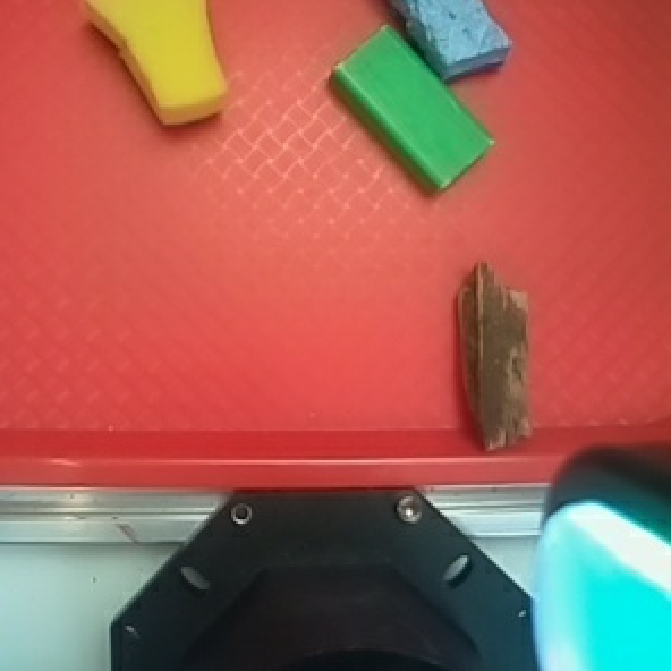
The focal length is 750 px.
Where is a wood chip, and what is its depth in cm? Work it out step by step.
Location: (495, 357)
Edge pixels: (492, 268), (496, 449)
Apparent span = √((496 − 492)² + (449 − 268)²) = 181 px
Actual span ≈ 6.5 cm
Distance = focal length × actual span ÷ apparent span = 750 × 6.5 ÷ 181 = 26.9 cm
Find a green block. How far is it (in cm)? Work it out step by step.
Location: (411, 107)
Edge pixels: (356, 51), (466, 172)
Apparent span = √((466 − 356)² + (172 − 51)²) = 164 px
Actual span ≈ 6.1 cm
Distance = focal length × actual span ÷ apparent span = 750 × 6.1 ÷ 164 = 27.9 cm
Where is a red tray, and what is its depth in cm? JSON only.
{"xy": [239, 313], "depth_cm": 28.4}
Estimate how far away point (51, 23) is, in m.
0.292
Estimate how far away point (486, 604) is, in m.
0.254
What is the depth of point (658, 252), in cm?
29.2
